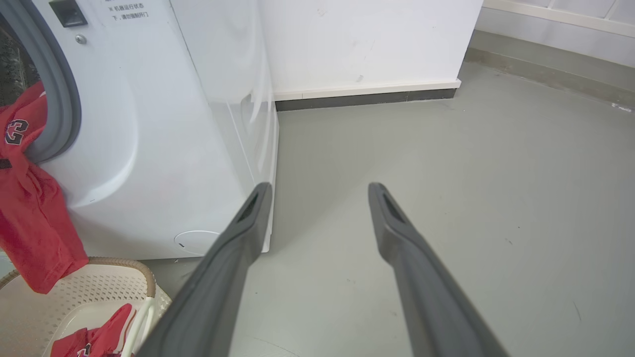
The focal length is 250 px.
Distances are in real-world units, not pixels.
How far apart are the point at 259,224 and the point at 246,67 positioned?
1.401 feet

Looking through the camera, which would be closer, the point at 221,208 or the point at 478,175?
the point at 221,208

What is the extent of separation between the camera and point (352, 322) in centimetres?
44.9

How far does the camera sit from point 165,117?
26.2 centimetres

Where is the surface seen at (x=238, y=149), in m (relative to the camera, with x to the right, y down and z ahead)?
(-0.112, -0.038, 0.356)

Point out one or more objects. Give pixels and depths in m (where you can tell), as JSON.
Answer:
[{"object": "hanging jersey", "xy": [25, 198]}, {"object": "machine", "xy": [149, 124], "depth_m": 0.266}]

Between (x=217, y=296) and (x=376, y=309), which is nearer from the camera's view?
(x=217, y=296)

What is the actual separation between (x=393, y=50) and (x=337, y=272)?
704 millimetres

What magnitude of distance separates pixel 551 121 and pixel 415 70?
0.498m

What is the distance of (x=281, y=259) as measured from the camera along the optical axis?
0.539 m

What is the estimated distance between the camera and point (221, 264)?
0.234ft

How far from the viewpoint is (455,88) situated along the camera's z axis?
2.893ft

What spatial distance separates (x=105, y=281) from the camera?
1.397 feet

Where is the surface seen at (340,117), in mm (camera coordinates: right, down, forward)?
(91, -211, 889)

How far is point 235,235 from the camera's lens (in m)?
0.082

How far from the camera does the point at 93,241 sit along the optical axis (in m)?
0.441

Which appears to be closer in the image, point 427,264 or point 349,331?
point 427,264

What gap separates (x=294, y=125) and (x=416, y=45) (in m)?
0.478
